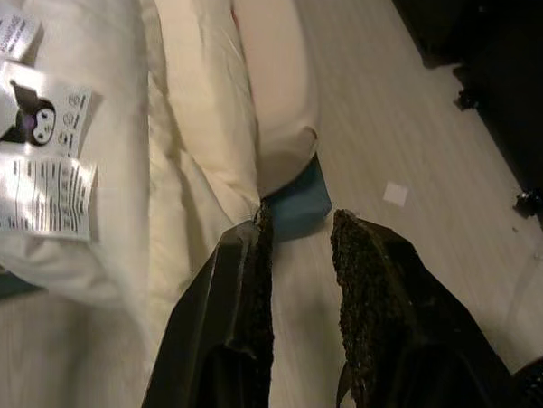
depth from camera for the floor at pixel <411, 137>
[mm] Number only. 875
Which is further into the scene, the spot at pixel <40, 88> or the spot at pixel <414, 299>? spot at pixel <40, 88>
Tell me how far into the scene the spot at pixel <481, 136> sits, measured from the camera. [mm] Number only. 904
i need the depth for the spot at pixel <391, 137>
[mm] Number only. 869
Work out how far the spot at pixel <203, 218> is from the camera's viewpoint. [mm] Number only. 242
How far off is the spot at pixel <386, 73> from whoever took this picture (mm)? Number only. 946
